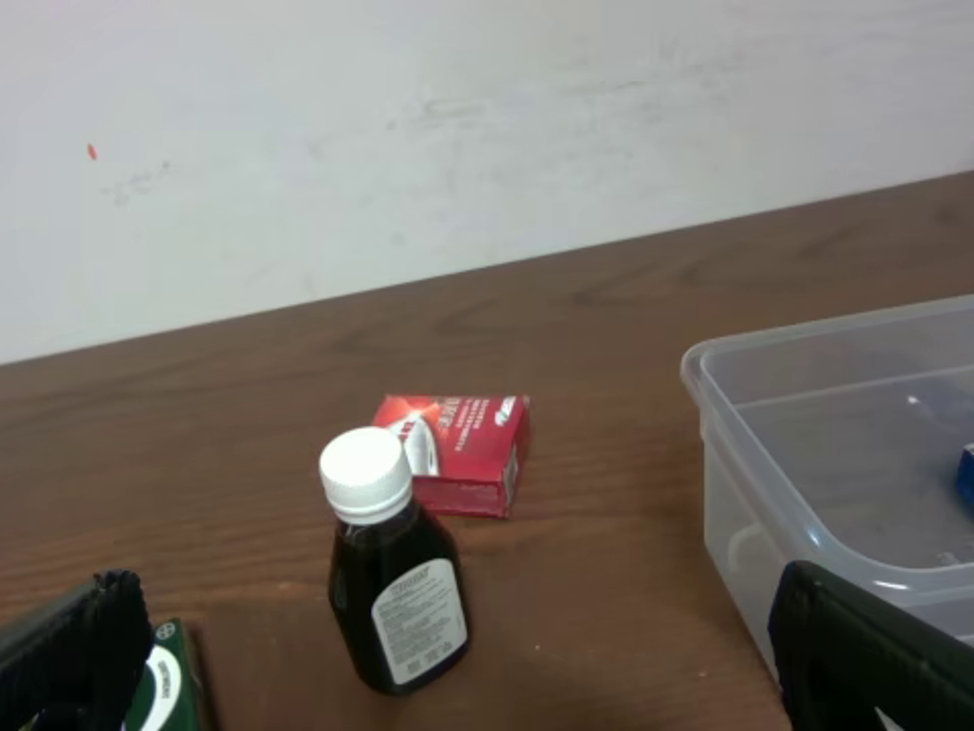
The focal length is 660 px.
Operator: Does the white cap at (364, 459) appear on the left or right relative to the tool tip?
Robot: Left
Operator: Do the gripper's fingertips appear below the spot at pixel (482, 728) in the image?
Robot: No
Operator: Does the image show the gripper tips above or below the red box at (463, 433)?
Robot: Below
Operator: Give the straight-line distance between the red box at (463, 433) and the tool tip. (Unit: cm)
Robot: 25.5 centimeters
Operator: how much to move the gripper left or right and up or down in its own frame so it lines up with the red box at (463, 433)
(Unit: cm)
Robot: 1.1 centimeters to the right and 11.3 centimeters down
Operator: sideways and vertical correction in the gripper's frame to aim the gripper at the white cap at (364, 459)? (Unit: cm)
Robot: 2.6 centimeters to the left and 5.3 centimeters down
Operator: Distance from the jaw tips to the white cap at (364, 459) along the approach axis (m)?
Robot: 0.114 meters
